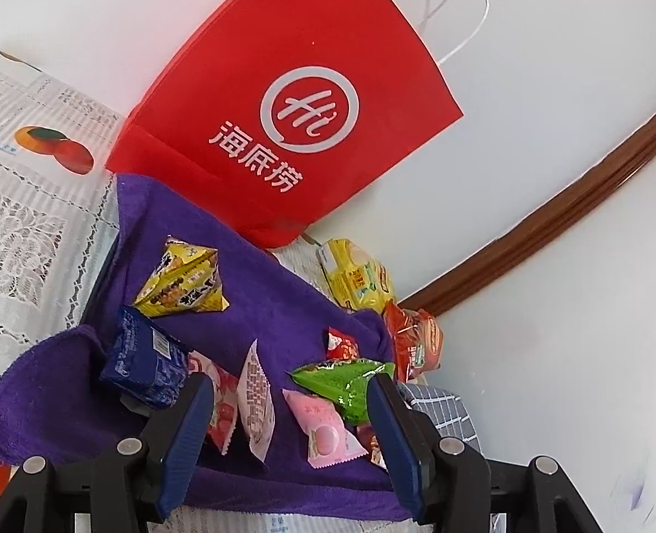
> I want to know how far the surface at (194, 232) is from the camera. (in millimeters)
261
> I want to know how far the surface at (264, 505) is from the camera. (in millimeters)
156
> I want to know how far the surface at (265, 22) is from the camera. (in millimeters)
199
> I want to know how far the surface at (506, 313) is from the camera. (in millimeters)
672
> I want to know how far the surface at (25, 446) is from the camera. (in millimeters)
80
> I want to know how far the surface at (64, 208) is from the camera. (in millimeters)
186
